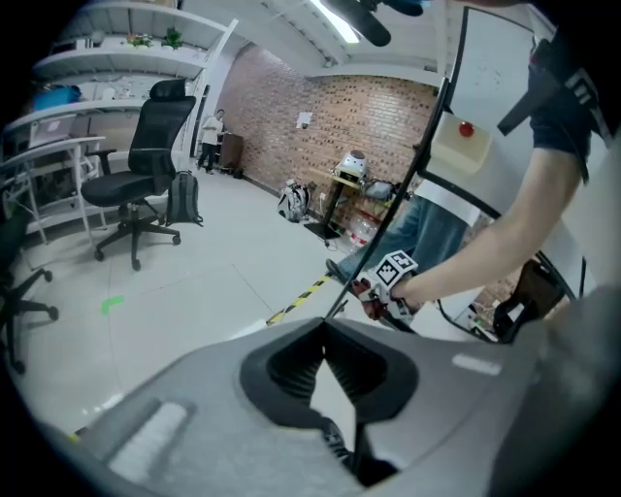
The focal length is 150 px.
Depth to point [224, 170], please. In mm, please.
About 3018 mm from the camera.
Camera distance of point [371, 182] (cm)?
Close to 131.3 cm.
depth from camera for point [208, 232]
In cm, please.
Roughly 106.9 cm from the viewpoint.
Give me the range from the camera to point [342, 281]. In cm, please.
That's 112.6 cm.
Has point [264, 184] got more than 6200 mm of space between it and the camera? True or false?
false
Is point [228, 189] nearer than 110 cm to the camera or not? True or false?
false
